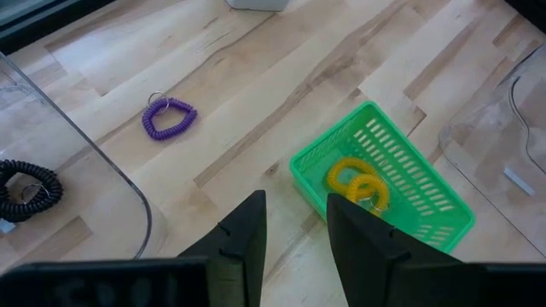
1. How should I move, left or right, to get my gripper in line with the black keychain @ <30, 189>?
left
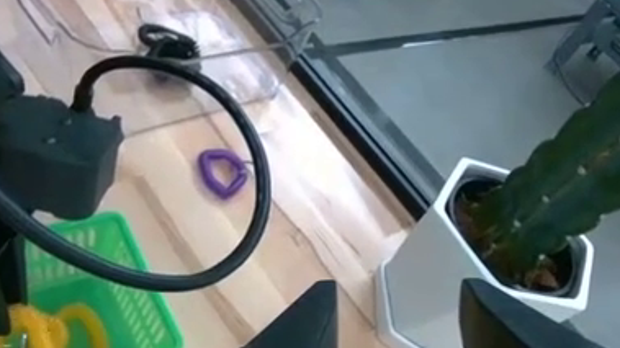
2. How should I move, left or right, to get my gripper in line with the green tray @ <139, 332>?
left
